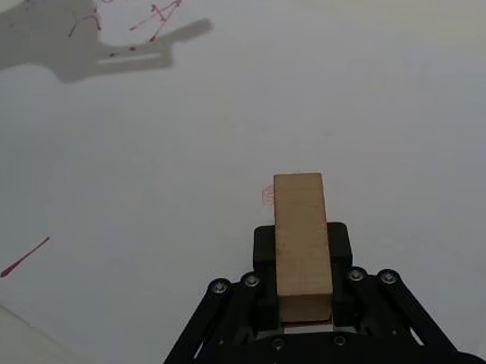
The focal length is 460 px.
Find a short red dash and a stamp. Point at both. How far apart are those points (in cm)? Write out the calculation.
Short red dash: at (23, 256), depth ≈ 17.9 cm
Stamp: at (302, 240), depth ≈ 15.3 cm
Difference across the image ≈ 11.0 cm
Depth difference = 17.9 - 15.3 = 2.6 cm
Total distance = √(difference across the image² + depth difference²) = √(11.0² + 2.6²) = 11.3 cm
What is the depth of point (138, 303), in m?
0.17
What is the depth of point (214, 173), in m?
0.20
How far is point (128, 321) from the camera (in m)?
0.16
